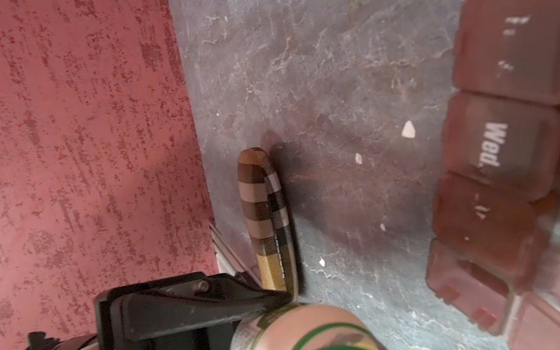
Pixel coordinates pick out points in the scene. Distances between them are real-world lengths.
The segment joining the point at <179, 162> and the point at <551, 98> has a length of 660 mm.
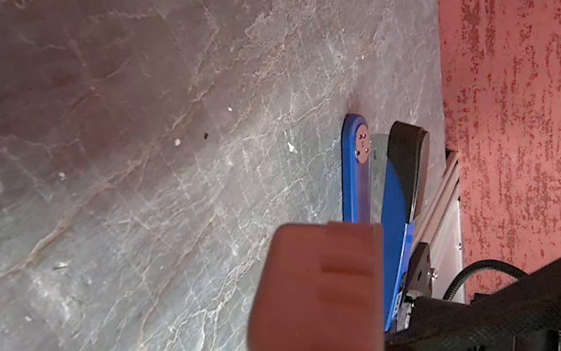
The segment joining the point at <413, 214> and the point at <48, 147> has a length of 245 mm.
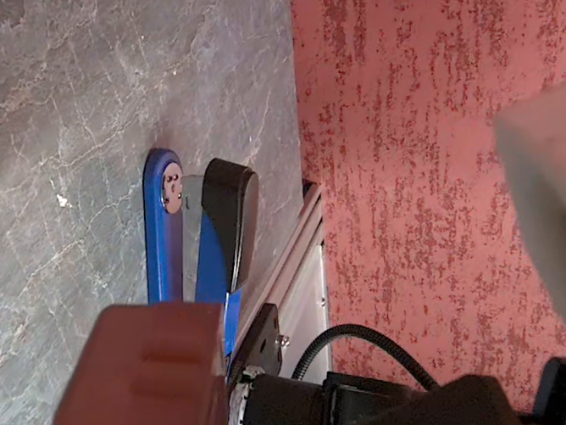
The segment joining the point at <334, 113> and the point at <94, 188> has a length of 436 mm.
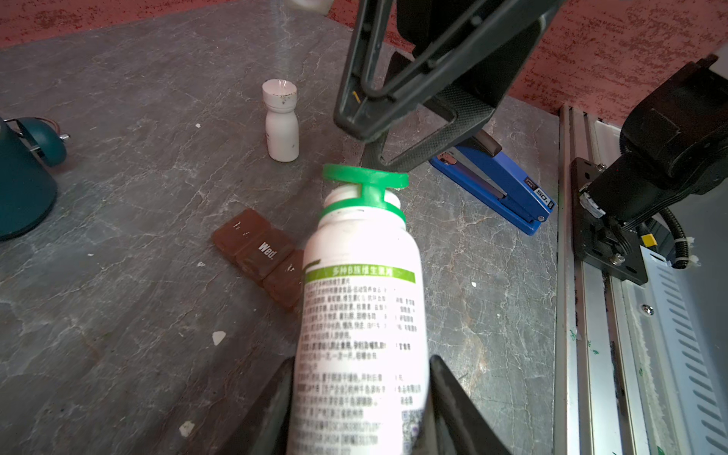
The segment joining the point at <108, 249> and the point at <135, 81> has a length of 252 mm.
